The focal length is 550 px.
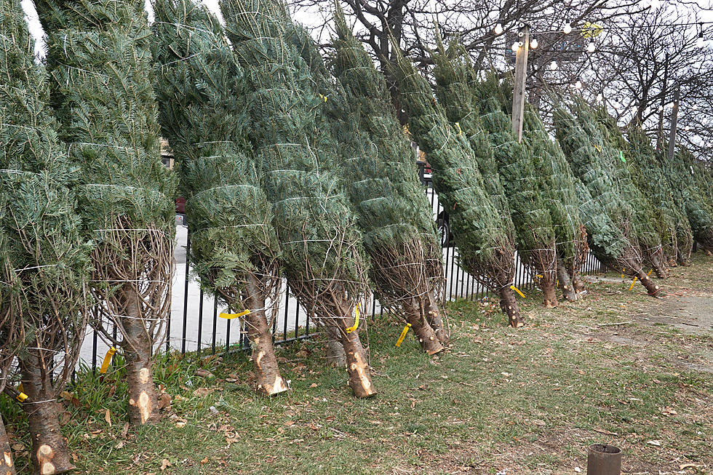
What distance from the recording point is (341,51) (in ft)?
17.2

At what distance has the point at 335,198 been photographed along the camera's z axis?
164 inches

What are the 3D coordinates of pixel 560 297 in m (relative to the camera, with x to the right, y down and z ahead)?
(3.05, 0.89, 8.22)

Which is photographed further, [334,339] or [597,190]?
[597,190]

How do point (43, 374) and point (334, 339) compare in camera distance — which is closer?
point (43, 374)

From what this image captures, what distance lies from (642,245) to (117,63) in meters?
8.87

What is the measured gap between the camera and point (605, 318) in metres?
6.88

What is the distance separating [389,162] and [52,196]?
2.91 meters

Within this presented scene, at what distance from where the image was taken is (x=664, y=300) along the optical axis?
8273mm

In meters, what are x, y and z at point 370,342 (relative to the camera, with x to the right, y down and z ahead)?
(0.14, 1.02, 5.32)

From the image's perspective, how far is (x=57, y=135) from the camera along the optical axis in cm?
298

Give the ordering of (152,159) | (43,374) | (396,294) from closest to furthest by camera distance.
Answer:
(43,374) < (152,159) < (396,294)

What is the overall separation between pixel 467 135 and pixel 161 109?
13.5 feet

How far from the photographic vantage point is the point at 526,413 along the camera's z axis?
3.83m

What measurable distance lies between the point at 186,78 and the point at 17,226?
162cm

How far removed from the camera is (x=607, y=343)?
5.69 meters

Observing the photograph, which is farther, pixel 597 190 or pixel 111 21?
pixel 597 190

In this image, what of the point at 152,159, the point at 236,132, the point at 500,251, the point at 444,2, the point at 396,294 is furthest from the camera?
the point at 444,2

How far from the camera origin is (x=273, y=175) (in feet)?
13.3

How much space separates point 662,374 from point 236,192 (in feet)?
12.6

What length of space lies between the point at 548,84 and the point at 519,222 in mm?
5793

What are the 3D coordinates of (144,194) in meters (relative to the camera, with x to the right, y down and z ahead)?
(-1.25, -0.25, 3.23)

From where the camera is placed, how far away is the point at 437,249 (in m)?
5.29
